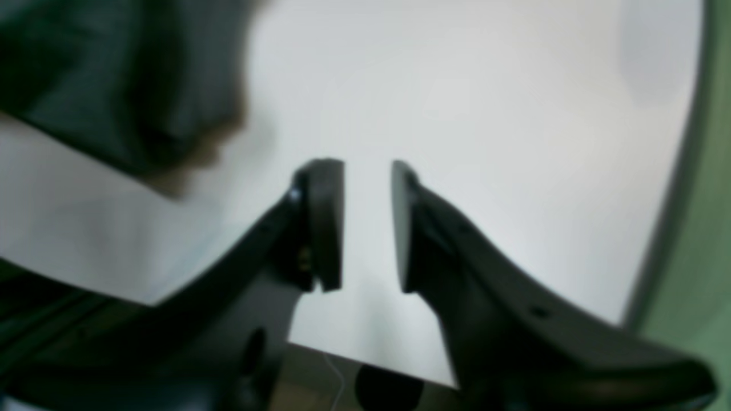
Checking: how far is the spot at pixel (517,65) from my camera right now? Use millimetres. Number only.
193
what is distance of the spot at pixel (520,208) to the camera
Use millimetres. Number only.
203
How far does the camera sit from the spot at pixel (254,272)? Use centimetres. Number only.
6.8
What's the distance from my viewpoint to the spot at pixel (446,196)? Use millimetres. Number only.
191
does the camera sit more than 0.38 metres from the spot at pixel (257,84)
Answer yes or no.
No.
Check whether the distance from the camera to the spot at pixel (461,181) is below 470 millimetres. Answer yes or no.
Yes.
